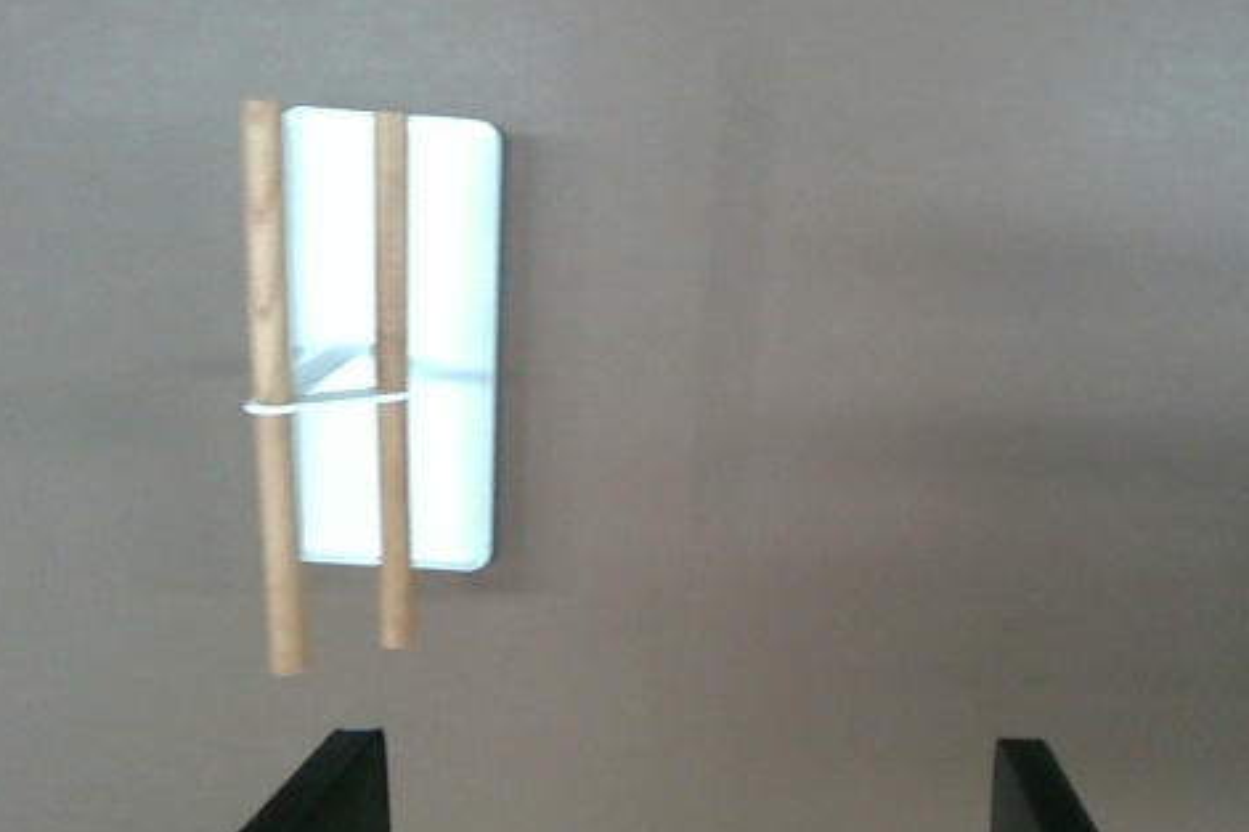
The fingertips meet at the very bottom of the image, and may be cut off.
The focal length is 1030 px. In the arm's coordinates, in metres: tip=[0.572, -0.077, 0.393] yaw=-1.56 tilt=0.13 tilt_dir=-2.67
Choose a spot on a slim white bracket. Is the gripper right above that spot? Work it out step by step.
Slim white bracket: at (322, 398)
Spot straight below the gripper: (691, 373)
Offset right in the picture ~ -0.153 m
Offset up in the picture ~ 0.015 m (as if seen from straight overhead; perspective puts the point's pixel below the landing spot)
Picture right, in the arm's axes = (cos(yaw), sin(yaw)) = (cos(-1.56), sin(-1.56)) = (0.011, -1.000)
Picture up, in the arm's axes = (-sin(yaw), cos(yaw)) = (1.000, 0.011)
Move = offset right * picture right + offset up * picture up = -0.153 * (0.011, -1.000) + 0.015 * (1.000, 0.011) = (0.013, 0.153) m
Target = tip + move = (0.572, -0.077) + (0.013, 0.153) = (0.585, 0.076) m
Distance to move = sqrt(0.013**2 + 0.153**2) = 0.154 m
Lined up (within 0.02 m)? 0.154 >= 0.02, so no
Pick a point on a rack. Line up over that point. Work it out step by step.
Rack: at (444, 345)
Spot straight below the gripper: (691, 373)
Offset right in the picture ~ -0.129 m
Offset up in the picture ~ 0.019 m
Picture right, in the arm's axes = (cos(yaw), sin(yaw)) = (cos(-1.56), sin(-1.56)) = (0.011, -1.000)
Picture up, in the arm's axes = (-sin(yaw), cos(yaw)) = (1.000, 0.011)
Move = offset right * picture right + offset up * picture up = -0.129 * (0.011, -1.000) + 0.019 * (1.000, 0.011) = (0.018, 0.129) m
Target = tip + move = (0.572, -0.077) + (0.018, 0.129) = (0.590, 0.052) m
Distance to move = sqrt(0.018**2 + 0.129**2) = 0.130 m
Lined up before moving (within 0.02 m)? 0.130 >= 0.02, so no
